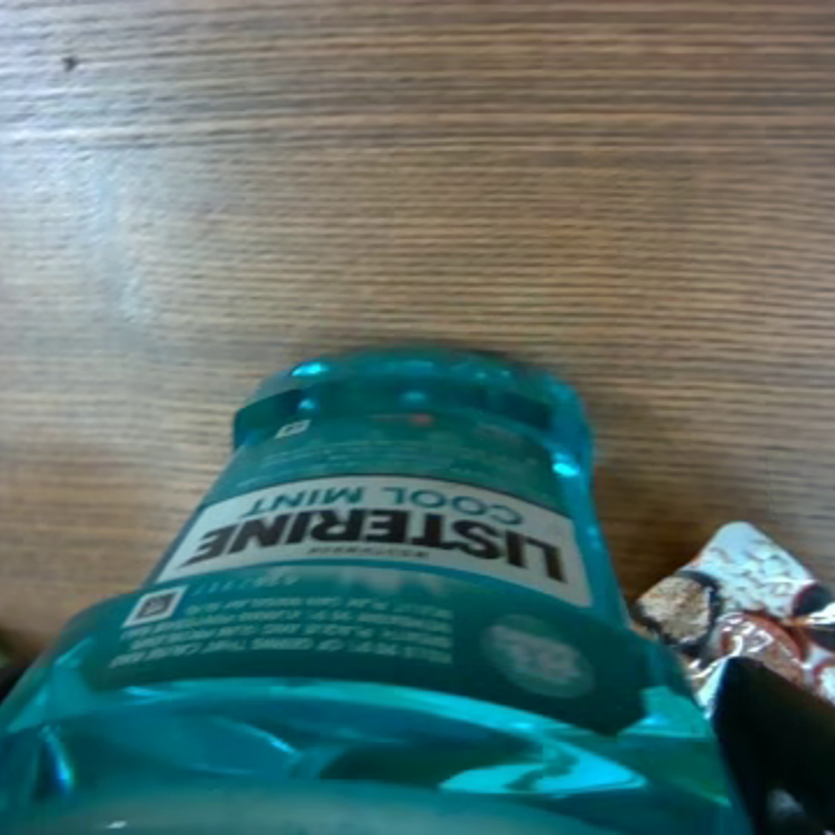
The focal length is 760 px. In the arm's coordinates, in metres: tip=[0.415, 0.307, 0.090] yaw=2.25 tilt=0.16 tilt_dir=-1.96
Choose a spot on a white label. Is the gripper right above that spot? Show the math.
White label: pixel (411, 523)
Where the gripper would land: (419, 439)
Offset right in the picture ≈ 0.003 m
Offset up in the picture ≈ 0.023 m (as if seen from straight overhead; perspective puts the point's pixel below the landing spot)
Picture right, in the arm's axes = (cos(yaw), sin(yaw)) = (cos(2.25), sin(2.25)) = (-0.628, 0.778)
Picture up, in the arm's axes = (-sin(yaw), cos(yaw)) = (-0.778, -0.628)
Move = offset right · picture right + offset up · picture up = 0.003 · (-0.628, 0.778) + 0.023 · (-0.778, -0.628) = (-0.020, -0.012) m
Goal = tip + move = (0.415, 0.307) + (-0.020, -0.012) = (0.395, 0.295) m
Length of the move = √((-0.020)² + (-0.012)²) = 0.023 m
Lined up (within 0.02 m)? 0.023 ≥ 0.02, so no
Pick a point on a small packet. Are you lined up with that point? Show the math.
Small packet: pixel (743, 604)
Where the gripper would land: (419, 439)
Offset right in the picture ≈ 0.074 m
Offset up in the picture ≈ -0.029 m
Picture right, in the arm's axes = (cos(yaw), sin(yaw)) = (cos(2.25), sin(2.25)) = (-0.628, 0.778)
Picture up, in the arm's axes = (-sin(yaw), cos(yaw)) = (-0.778, -0.628)
Move = offset right · picture right + offset up · picture up = 0.074 · (-0.628, 0.778) + (-0.029) · (-0.778, -0.628) = (-0.024, 0.076) m
Goal = tip + move = (0.415, 0.307) + (-0.024, 0.076) = (0.391, 0.383) m
Length of the move = √((-0.024)² + 0.076²) = 0.080 m
Lined up (within 0.02 m)? 0.080 ≥ 0.02, so no
